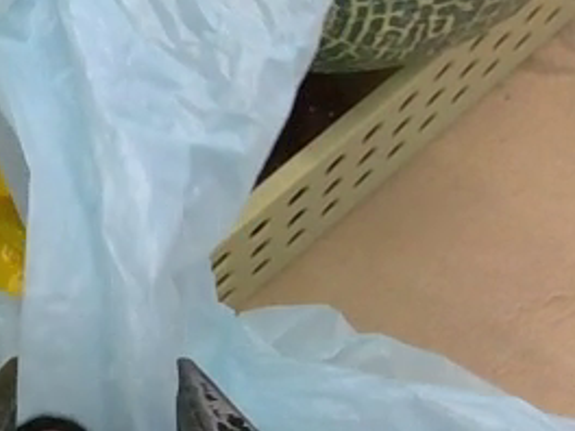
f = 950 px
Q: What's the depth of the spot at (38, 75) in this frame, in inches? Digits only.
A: 4.4
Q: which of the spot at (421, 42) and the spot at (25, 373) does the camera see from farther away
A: spot at (421, 42)
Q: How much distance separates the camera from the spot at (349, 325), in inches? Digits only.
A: 12.3
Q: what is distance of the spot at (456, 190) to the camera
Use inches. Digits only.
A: 13.3
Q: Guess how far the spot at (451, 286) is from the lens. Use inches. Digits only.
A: 12.7
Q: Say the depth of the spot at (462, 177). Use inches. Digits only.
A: 13.4
